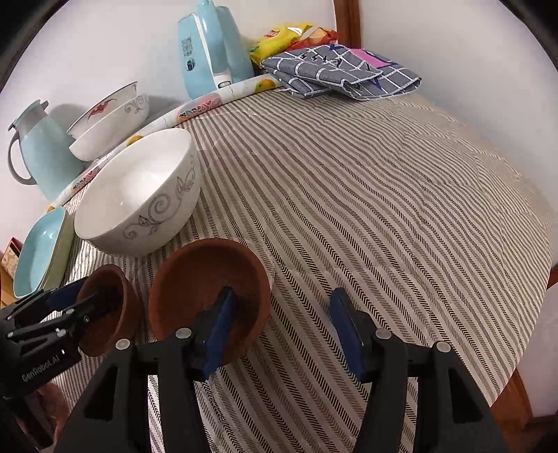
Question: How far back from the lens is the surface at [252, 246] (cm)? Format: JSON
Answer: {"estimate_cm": 14.8}

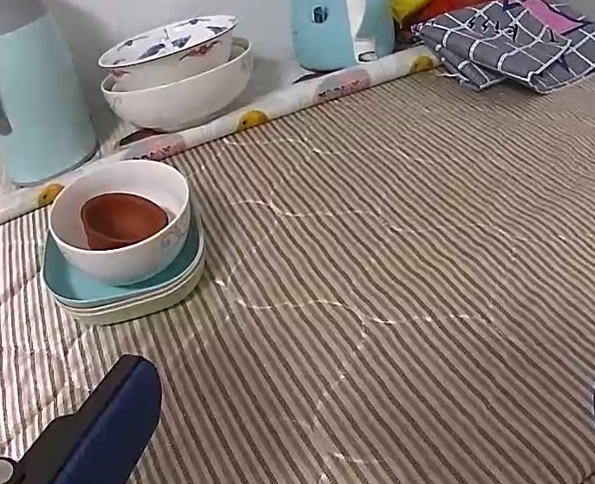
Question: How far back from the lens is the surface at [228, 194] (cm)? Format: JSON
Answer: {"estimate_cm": 52.8}

